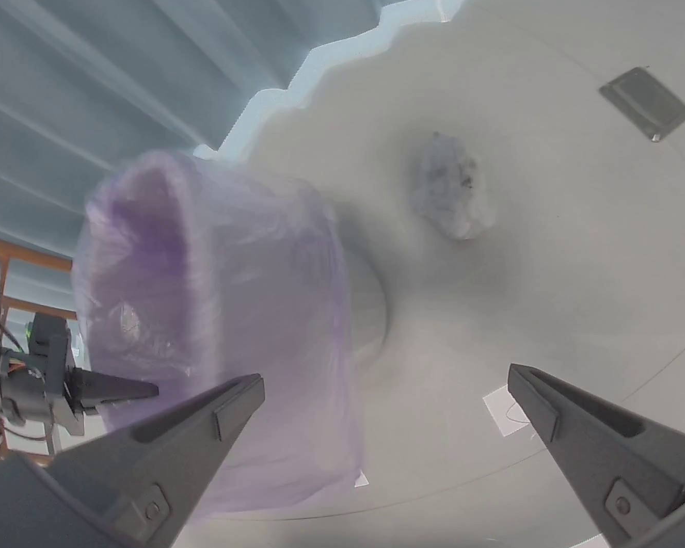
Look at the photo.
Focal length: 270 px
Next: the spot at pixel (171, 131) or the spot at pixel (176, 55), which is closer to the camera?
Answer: It's the spot at pixel (176, 55).
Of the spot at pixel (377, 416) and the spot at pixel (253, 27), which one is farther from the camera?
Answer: Looks like the spot at pixel (253, 27).
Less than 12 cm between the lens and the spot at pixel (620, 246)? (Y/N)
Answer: N
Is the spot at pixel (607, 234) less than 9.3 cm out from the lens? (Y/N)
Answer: N
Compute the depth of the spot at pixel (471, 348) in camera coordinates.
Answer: About 26.7 cm from the camera.
